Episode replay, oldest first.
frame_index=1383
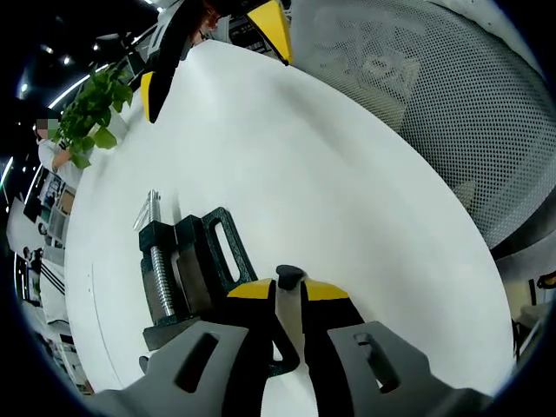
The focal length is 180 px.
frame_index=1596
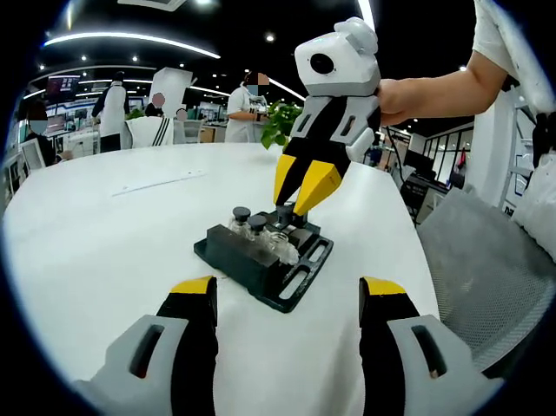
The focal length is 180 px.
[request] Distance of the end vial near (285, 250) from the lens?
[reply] 175 millimeters, roughly.
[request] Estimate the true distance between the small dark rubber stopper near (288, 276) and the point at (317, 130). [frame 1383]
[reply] Just about 146 millimeters.
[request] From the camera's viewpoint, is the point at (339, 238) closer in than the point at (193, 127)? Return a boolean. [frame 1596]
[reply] true
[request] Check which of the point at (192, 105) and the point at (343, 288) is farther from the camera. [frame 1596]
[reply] Looks like the point at (192, 105).
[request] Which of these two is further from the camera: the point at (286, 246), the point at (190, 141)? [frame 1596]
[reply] I think the point at (190, 141).
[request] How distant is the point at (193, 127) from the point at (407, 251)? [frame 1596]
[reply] It comes to 3477 millimeters.
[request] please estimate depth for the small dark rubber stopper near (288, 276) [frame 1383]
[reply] Roughly 118 millimeters from the viewpoint.
